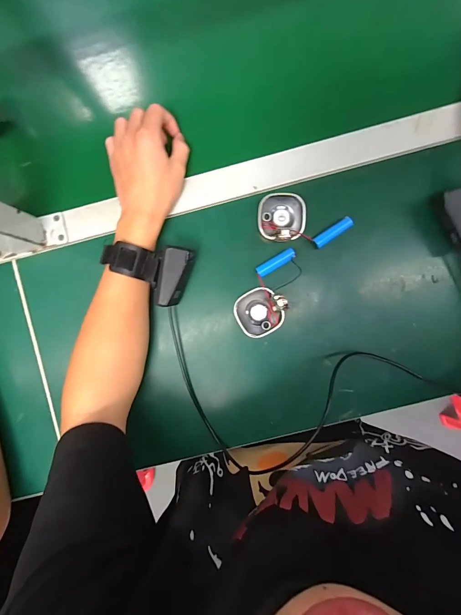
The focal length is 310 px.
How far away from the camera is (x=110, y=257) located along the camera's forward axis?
1.094 ft

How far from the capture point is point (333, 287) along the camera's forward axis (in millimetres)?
383

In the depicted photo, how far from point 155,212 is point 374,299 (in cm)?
28.1

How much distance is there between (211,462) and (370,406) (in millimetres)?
201

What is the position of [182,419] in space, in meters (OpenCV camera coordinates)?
(-0.060, 0.141, 0.390)

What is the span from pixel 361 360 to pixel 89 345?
31.6cm

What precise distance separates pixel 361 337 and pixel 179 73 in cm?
56.4

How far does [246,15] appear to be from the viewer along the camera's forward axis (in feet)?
1.721

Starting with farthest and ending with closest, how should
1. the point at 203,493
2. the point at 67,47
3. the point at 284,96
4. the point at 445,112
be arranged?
the point at 284,96 → the point at 67,47 → the point at 445,112 → the point at 203,493

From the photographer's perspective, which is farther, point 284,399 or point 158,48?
point 158,48

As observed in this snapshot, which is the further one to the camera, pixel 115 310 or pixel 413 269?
pixel 413 269

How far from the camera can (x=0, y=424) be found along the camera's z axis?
39.7 centimetres

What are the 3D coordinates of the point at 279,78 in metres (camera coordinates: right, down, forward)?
(0.092, -0.427, 0.577)

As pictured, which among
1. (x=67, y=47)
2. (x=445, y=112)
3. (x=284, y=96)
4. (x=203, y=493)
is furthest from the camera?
(x=284, y=96)

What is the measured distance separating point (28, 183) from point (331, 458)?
0.513 meters

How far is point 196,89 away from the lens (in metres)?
0.588

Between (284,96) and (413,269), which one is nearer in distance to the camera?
(413,269)

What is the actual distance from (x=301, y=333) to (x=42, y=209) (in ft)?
1.353

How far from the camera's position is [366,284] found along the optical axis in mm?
385

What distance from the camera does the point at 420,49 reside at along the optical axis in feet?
1.579

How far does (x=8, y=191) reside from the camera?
415 mm

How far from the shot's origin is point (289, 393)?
38.0 cm

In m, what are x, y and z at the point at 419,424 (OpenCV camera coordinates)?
(0.660, 0.410, 1.083)
